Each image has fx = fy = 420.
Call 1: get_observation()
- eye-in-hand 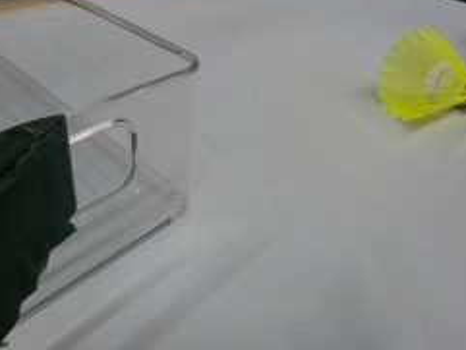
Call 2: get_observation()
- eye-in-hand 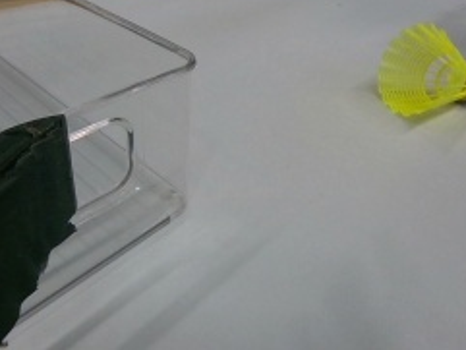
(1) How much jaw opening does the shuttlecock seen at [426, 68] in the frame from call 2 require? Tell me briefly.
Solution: 6.4 cm
